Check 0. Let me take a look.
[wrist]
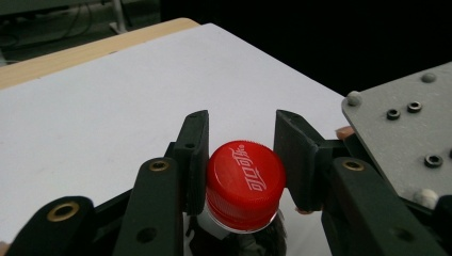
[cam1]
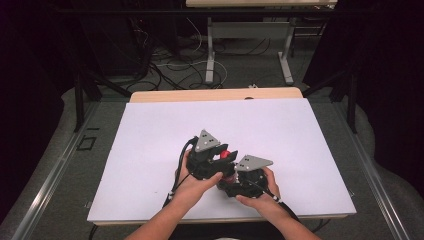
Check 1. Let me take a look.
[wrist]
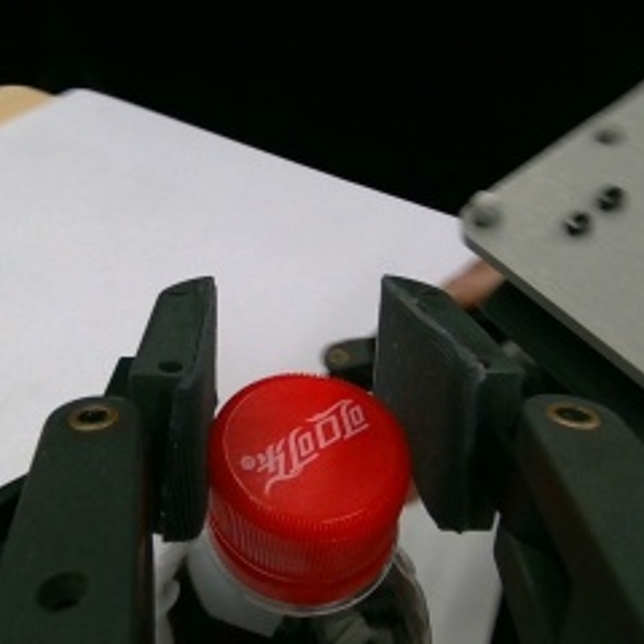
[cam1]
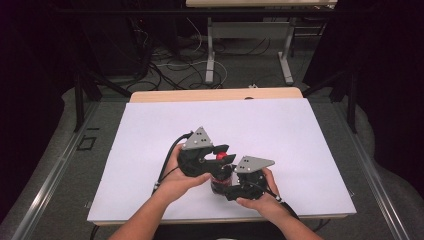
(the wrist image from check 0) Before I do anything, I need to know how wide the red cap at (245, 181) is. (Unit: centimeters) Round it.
3 cm.

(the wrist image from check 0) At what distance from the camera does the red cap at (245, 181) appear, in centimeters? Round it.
8 cm.

